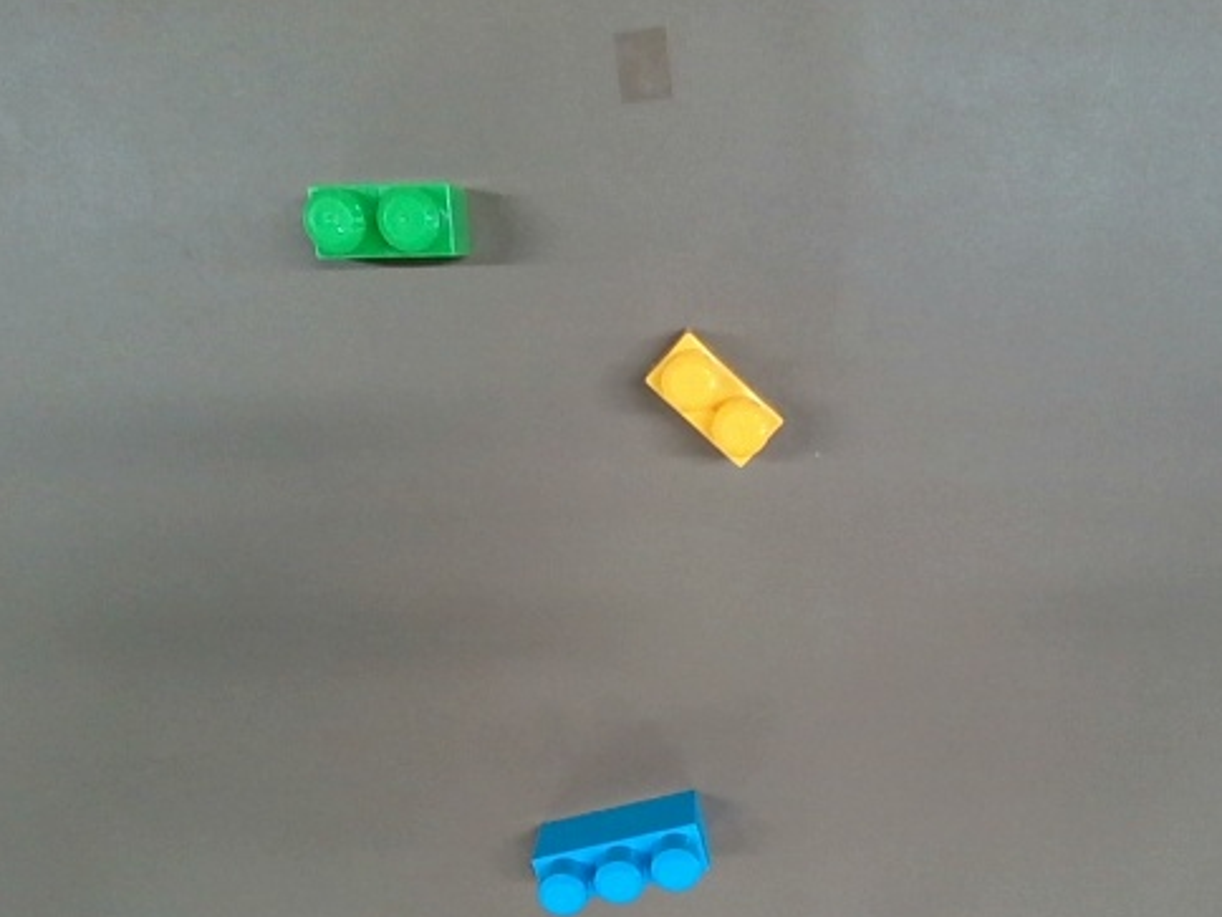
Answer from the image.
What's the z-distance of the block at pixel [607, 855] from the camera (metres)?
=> Around 0.534 metres.
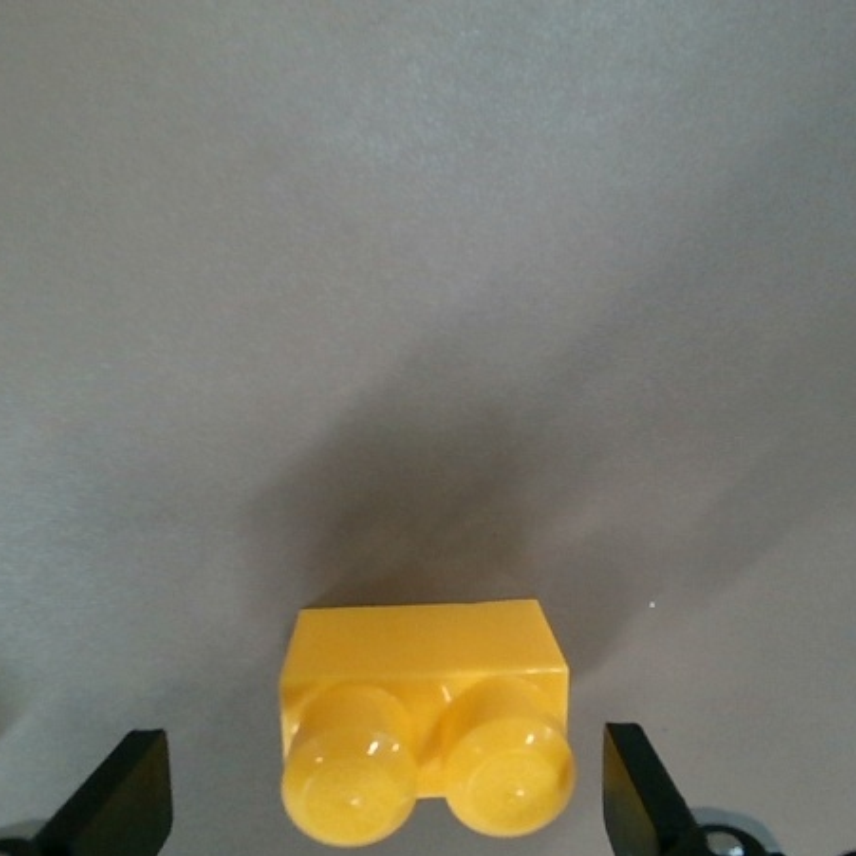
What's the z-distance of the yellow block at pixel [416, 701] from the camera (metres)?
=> Around 0.159 metres.
